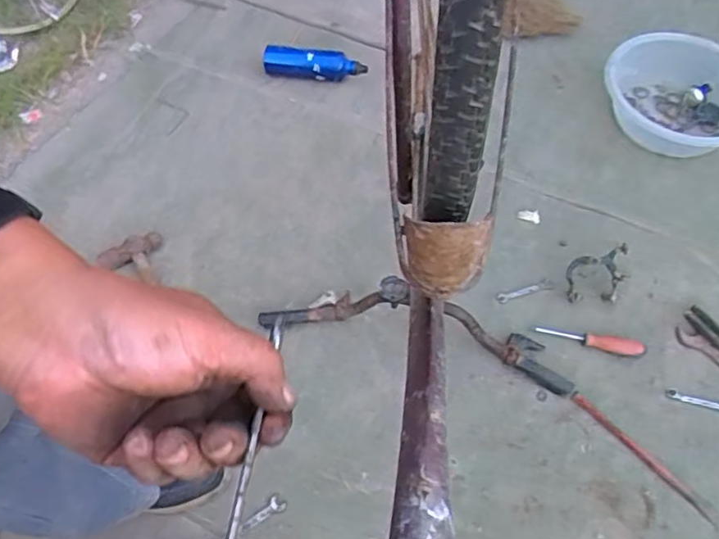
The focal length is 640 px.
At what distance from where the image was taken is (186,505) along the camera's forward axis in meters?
0.986

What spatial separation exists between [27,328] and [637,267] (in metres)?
1.101

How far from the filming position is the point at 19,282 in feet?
0.899

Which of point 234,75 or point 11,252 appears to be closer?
point 11,252

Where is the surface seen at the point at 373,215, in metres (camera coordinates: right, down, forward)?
(0.028, -0.110, 1.282)

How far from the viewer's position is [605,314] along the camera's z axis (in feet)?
3.706

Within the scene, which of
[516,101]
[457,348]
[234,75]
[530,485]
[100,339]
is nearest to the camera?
[100,339]

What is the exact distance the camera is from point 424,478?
45.9 cm

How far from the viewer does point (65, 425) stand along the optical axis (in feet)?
0.940

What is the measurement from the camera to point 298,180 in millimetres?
1312

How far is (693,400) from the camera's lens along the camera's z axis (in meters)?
1.038

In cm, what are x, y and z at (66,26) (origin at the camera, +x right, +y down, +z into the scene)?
(-75.6, -62.7, 164.4)

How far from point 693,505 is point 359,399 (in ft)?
1.763

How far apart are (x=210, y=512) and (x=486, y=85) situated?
0.876 metres

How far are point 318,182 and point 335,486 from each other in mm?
641

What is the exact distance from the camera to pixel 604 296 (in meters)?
1.141

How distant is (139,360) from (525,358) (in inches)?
35.45

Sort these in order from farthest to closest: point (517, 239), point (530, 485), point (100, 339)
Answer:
point (517, 239), point (530, 485), point (100, 339)

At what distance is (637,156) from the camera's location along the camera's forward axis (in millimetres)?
1308

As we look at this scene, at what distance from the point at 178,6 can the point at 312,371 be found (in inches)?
45.31

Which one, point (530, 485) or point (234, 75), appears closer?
point (530, 485)

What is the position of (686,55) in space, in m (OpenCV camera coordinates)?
(0.654, -0.429, 1.277)
